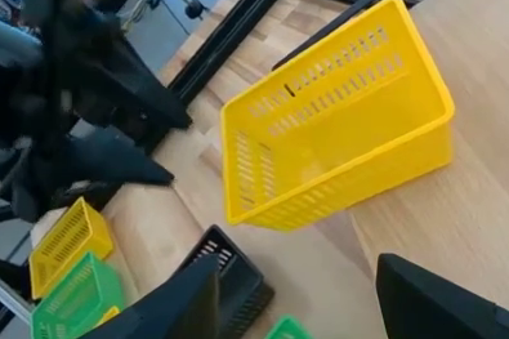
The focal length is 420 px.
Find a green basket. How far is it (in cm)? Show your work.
Position in the image: (85, 297)
Endpoints: (33, 328), (117, 273)
Apparent size = √((117 − 33)² + (328 − 273)²) = 100 px
True size ≈ 16.4 cm
Distance from the camera = focal length × true size ÷ apparent size = 420 × 16.4 ÷ 100 = 68.9 cm
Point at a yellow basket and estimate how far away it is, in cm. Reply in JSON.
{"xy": [335, 128], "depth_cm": 33.1}
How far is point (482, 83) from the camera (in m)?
0.273
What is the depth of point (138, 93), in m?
0.236
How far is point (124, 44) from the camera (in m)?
0.251
